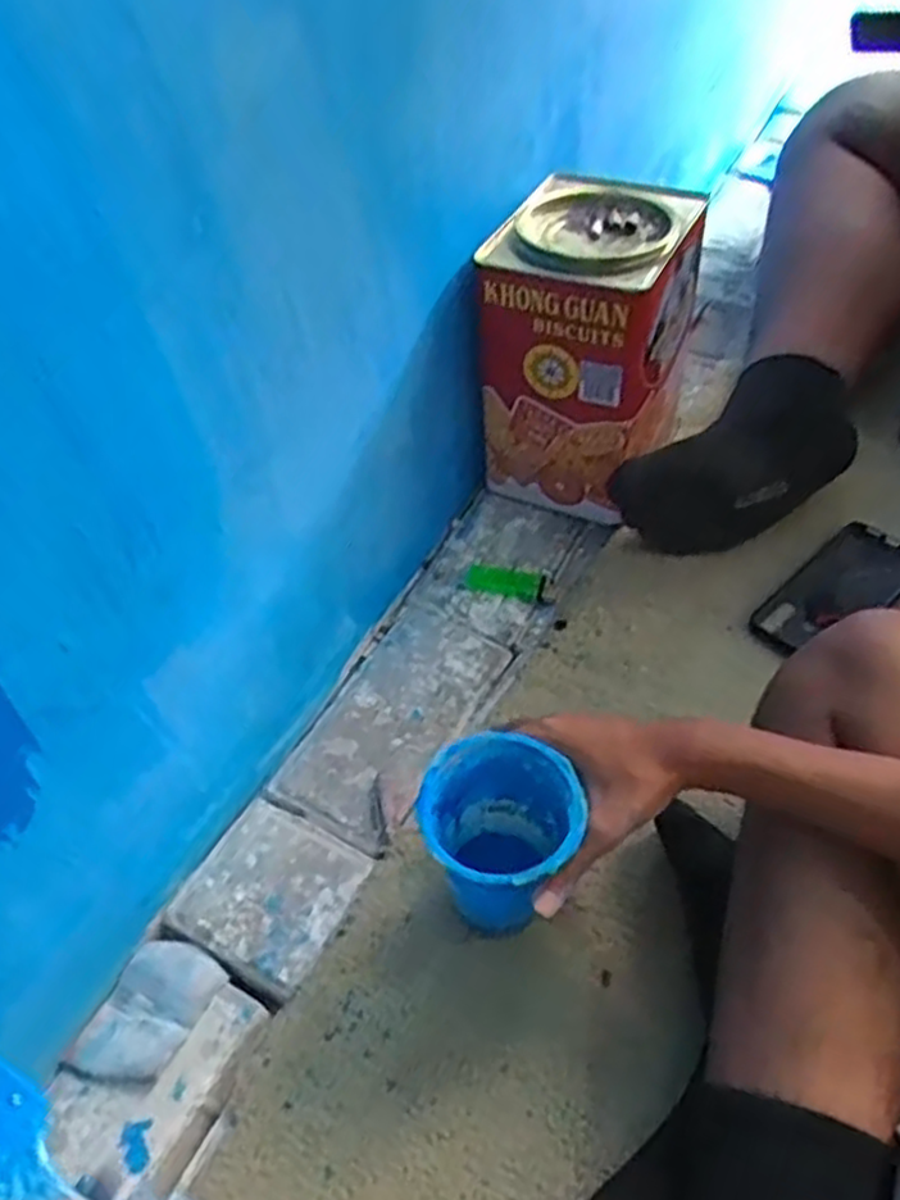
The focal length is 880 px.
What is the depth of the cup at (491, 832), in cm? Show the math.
Edges: (497, 730), (497, 934)
Physical size ≈ 12.8 cm
Size in the image = 934 - 730 = 204 px
Distance = focal length * physical size / size in the image = 880 * 12.8 / 204 = 55.2 cm
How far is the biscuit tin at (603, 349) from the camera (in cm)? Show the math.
Edges: (599, 178), (553, 510)
Physical size ≈ 30.1 cm
Size in the image = sqrt((599 - 553)^2 + (510 - 178)^2) = 335 px
Distance = focal length * physical size / size in the image = 880 * 30.1 / 335 = 79.1 cm
